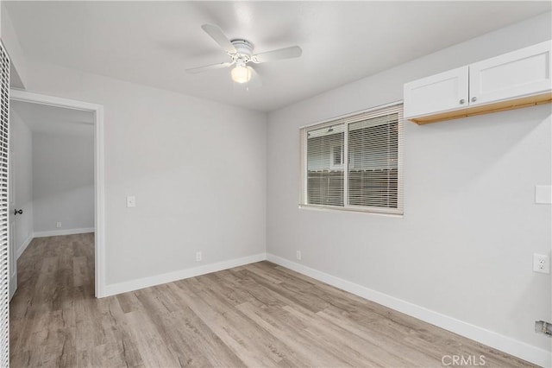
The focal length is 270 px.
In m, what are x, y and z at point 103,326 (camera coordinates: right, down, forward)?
(-1.60, 1.32, 2.49)

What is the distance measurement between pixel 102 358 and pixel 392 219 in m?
2.85

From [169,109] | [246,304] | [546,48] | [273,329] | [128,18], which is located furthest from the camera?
[169,109]

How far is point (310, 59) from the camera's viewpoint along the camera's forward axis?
2650 millimetres

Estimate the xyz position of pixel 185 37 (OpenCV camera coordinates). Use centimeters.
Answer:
(-77, -124, 227)

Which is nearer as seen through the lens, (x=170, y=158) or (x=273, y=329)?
(x=273, y=329)

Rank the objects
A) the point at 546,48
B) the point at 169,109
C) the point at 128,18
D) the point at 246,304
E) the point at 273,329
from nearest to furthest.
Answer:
1. the point at 546,48
2. the point at 128,18
3. the point at 273,329
4. the point at 246,304
5. the point at 169,109

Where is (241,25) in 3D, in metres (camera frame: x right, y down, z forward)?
(-0.27, -1.24, 2.09)

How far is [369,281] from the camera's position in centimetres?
306

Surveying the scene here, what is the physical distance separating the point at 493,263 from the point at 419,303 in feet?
2.55

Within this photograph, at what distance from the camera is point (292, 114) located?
412cm

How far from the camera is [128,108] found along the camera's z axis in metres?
3.29

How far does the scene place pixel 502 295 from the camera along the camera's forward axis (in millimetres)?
2135

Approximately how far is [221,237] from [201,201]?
25.3 inches

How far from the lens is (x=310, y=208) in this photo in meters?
3.86

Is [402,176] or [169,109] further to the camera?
[169,109]

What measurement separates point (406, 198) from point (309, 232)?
151 cm

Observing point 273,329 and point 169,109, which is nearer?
point 273,329

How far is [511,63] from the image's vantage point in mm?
1831

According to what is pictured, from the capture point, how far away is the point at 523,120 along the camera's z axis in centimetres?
202

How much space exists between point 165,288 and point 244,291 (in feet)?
3.33

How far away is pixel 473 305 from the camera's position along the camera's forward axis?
228 cm

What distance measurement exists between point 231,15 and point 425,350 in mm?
2978
